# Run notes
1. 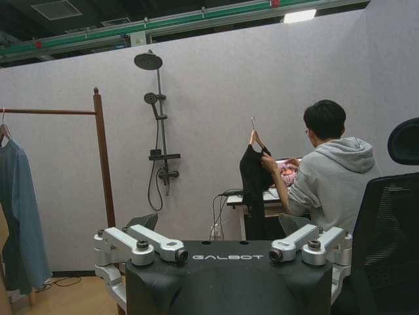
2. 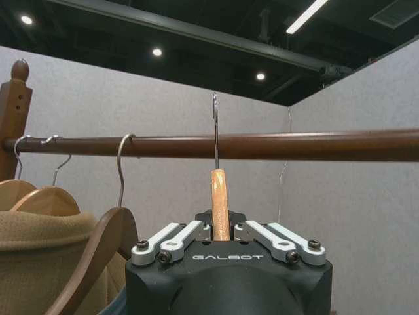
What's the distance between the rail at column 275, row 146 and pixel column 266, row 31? ~4.03 m
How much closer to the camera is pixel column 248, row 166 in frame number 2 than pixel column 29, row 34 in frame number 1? 2.73 m
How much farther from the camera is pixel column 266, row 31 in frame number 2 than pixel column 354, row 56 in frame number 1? 1.55 m
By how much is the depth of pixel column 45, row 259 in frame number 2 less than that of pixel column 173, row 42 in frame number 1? 2.06 m
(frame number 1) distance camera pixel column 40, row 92 ~2.62 m
